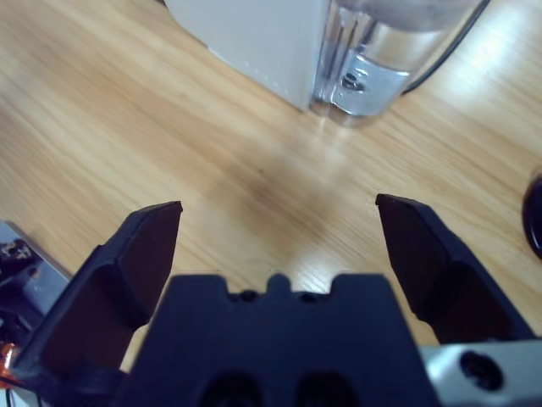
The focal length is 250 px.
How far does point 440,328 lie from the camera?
0.263 feet

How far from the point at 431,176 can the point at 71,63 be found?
403 mm

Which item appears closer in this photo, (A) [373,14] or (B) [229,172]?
(A) [373,14]

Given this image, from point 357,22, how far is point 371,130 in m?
0.124

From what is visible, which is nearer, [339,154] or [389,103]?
[389,103]

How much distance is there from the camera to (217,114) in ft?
0.855

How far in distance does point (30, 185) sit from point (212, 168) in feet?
0.641

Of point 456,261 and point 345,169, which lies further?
point 345,169

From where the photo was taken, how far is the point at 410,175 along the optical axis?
247mm

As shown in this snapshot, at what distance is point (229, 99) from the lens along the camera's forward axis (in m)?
0.262

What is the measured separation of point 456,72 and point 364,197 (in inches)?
6.47

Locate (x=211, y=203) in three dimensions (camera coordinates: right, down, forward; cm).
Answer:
(-6.6, -1.1, 25.1)

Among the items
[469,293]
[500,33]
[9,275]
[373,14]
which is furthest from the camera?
[500,33]

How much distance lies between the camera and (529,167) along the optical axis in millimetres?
244

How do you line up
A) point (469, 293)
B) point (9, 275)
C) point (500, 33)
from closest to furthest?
point (469, 293) → point (9, 275) → point (500, 33)

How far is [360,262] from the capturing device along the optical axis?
0.240m

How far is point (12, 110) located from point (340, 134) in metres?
0.363

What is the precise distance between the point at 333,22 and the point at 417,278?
15.2 cm

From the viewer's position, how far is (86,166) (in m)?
0.259

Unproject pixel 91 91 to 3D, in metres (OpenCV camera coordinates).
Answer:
(-0.201, -0.134, 0.268)

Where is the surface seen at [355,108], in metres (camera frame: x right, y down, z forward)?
(0.068, -0.095, 0.222)

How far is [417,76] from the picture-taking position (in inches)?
10.08

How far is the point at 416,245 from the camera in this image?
8.8 centimetres
